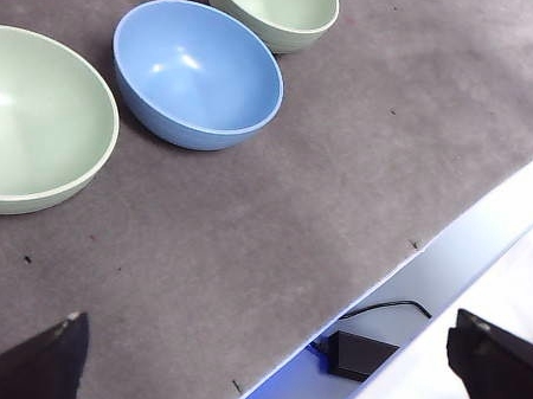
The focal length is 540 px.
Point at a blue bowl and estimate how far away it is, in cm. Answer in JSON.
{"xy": [194, 71], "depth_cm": 47.8}
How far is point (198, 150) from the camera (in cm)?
45.0
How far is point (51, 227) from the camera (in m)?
0.366
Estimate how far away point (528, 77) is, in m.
0.740
